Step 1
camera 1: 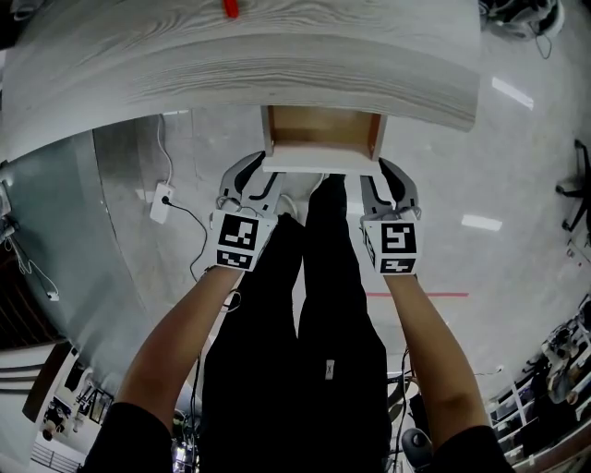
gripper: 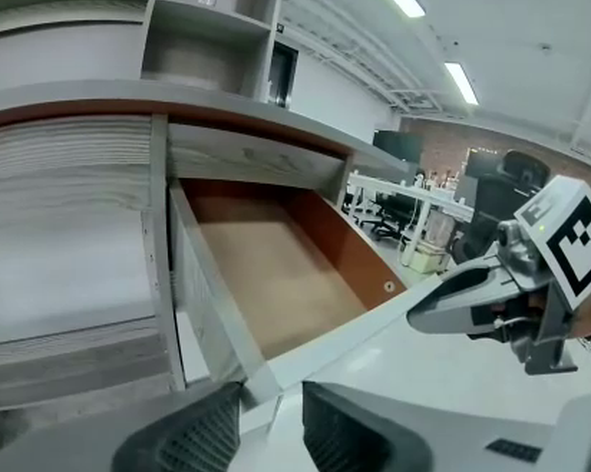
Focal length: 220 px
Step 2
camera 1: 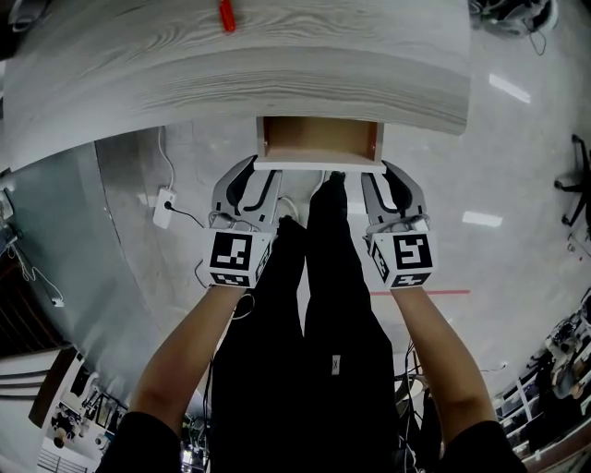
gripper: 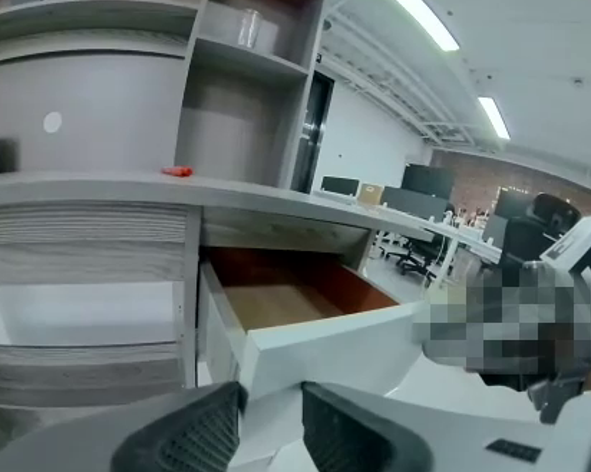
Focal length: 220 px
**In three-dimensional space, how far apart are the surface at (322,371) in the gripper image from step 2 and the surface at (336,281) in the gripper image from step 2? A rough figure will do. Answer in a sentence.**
The real-world distance between the surface at (322,371) in the gripper image from step 2 and the surface at (336,281) in the gripper image from step 2 is approximately 17 cm.

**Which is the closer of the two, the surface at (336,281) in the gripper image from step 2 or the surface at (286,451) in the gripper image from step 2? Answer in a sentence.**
The nearer to the camera, of the surface at (336,281) in the gripper image from step 2 and the surface at (286,451) in the gripper image from step 2, is the surface at (336,281) in the gripper image from step 2.

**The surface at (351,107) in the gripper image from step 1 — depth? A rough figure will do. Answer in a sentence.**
The distance between the lens and the surface at (351,107) in the gripper image from step 1 is 400 cm.

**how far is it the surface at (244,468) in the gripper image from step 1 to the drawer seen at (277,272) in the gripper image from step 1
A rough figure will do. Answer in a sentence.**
distance from the surface at (244,468) in the gripper image from step 1 to the drawer seen at (277,272) in the gripper image from step 1 is roughly 56 cm

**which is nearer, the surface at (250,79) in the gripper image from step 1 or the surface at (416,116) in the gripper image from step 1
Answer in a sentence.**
Of the surface at (416,116) in the gripper image from step 1 and the surface at (250,79) in the gripper image from step 1, the one nearer the lens is the surface at (250,79) in the gripper image from step 1.

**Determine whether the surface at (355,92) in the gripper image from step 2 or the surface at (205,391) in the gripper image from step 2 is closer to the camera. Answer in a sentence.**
Of the two, the surface at (355,92) in the gripper image from step 2 and the surface at (205,391) in the gripper image from step 2, the one nearest the camera is the surface at (205,391) in the gripper image from step 2.

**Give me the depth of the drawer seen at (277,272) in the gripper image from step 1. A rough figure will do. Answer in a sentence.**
The drawer seen at (277,272) in the gripper image from step 1 has a depth from the camera of 22 cm.

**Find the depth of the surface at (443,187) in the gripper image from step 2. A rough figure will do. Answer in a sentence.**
The surface at (443,187) in the gripper image from step 2 sits 203 cm from the camera.

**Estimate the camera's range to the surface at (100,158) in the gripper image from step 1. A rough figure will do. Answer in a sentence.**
The estimated depth of the surface at (100,158) in the gripper image from step 1 from the camera is 12 cm.

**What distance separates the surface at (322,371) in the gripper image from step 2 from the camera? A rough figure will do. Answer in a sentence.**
The surface at (322,371) in the gripper image from step 2 sits 11 cm from the camera.

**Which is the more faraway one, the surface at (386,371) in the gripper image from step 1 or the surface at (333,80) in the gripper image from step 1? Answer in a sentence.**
Given the surface at (386,371) in the gripper image from step 1 and the surface at (333,80) in the gripper image from step 1, the farther one from the lens is the surface at (333,80) in the gripper image from step 1.

